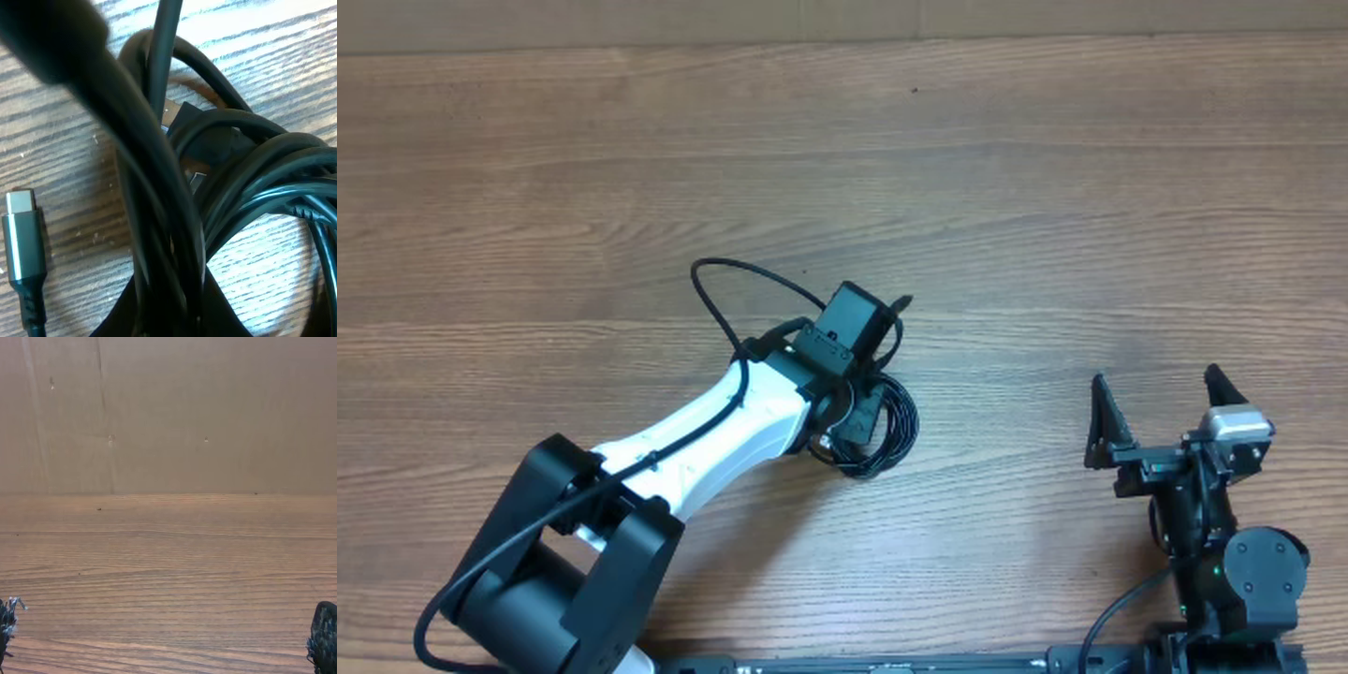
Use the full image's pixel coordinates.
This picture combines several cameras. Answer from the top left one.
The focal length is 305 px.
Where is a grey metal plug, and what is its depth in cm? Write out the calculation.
Pixel: (22, 244)
Endpoints: (8, 264), (45, 262)
Apparent span = sqrt((45 - 8)**2 + (264 - 262)**2) = 37 px
Physical span ~ 1.2 cm
Distance = focal length * physical span / apparent span = 305 * 1.2 / 37 = 9.9 cm
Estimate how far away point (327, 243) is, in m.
0.106
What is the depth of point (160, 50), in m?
0.089
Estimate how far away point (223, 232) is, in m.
0.094
